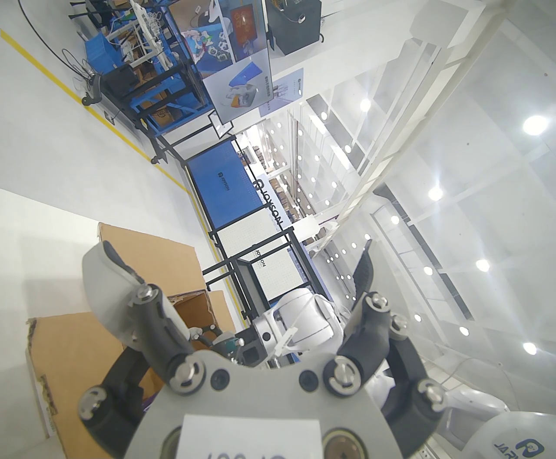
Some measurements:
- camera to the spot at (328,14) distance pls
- 299.3 centimeters
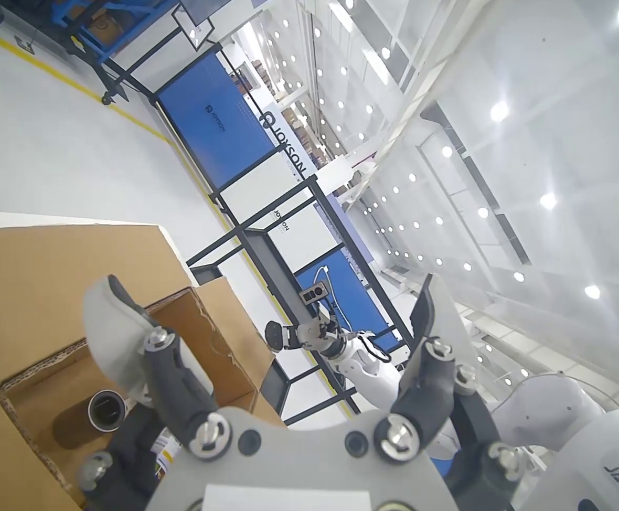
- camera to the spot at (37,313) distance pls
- 19.3 centimeters
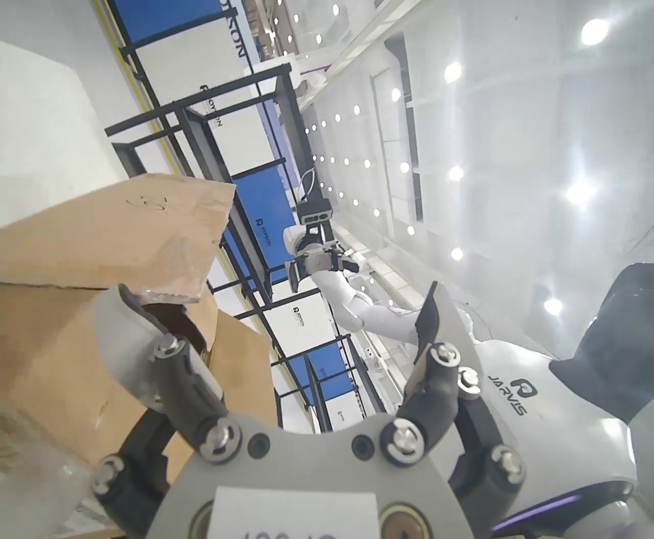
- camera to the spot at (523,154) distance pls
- 389.5 centimeters
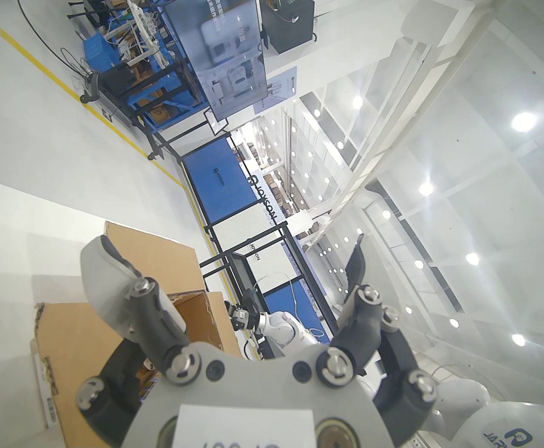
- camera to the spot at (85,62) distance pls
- 208.6 centimeters
